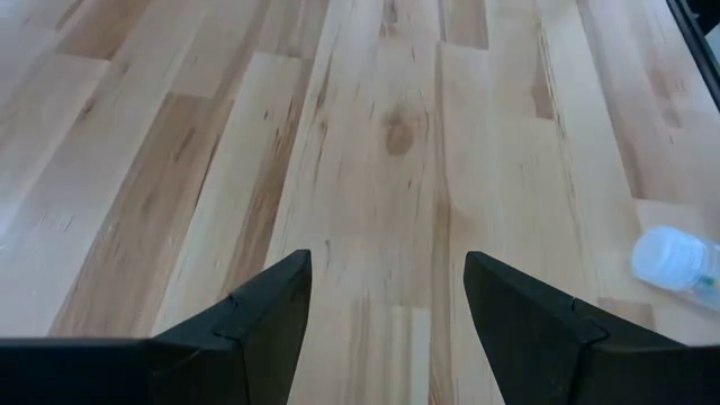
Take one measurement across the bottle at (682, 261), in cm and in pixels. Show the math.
True size ≈ 3.0 cm
Opposite edges: (672, 290), (692, 237)
Size in pixels = √((692 - 672)² + (290 - 237)²) = 57 px
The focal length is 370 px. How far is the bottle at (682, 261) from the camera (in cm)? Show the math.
Depth = focal length · true size / size in pixels = 370 · 3.0 / 57 = 19.5 cm
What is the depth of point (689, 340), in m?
0.195
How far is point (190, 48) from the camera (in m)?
0.253
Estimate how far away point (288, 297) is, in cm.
7.9
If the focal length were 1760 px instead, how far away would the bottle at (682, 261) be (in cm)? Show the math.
Depth = focal length · true size / size in pixels = 1760 · 3.0 / 57 = 92.6 cm
